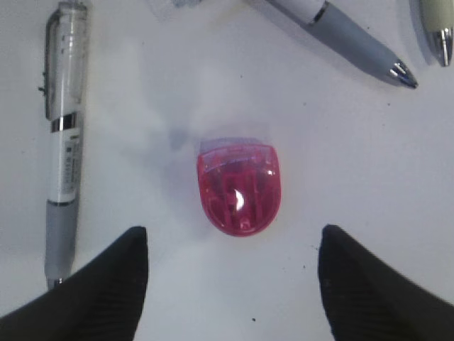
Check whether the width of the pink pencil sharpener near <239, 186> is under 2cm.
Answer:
no
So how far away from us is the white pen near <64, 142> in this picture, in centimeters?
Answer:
15.1cm
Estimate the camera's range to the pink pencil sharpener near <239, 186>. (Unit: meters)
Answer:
0.153m
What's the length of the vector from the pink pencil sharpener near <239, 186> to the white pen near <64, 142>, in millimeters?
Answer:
78mm
